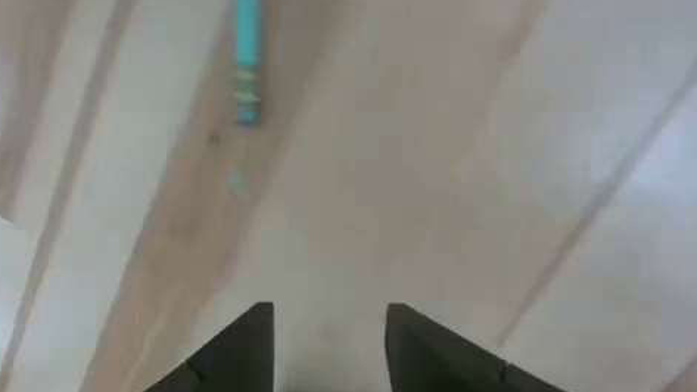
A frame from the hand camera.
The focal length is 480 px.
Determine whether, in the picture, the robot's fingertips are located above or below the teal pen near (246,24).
Below
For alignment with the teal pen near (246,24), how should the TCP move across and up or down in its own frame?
24 mm left, 67 mm up
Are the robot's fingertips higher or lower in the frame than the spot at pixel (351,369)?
Higher
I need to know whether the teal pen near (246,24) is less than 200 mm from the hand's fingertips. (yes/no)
Yes
